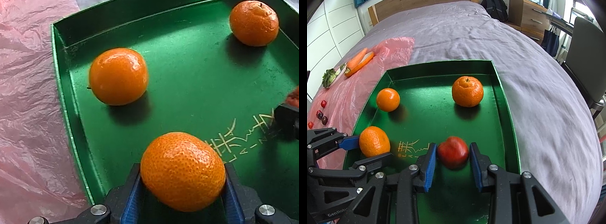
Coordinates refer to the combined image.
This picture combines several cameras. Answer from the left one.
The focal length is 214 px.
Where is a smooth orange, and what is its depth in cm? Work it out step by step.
Location: (118, 76)
Edges: (118, 48), (118, 106)
Apparent size = 106 − 48 = 58 px
True size ≈ 3.8 cm
Distance from the camera = focal length × true size ÷ apparent size = 214 × 3.8 ÷ 58 = 14.0 cm
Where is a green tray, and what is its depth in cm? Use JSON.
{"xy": [60, 74], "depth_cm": 13.2}
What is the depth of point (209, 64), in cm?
17.1
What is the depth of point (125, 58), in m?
0.130
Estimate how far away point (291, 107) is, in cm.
12.7
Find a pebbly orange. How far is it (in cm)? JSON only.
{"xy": [182, 170], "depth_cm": 9.0}
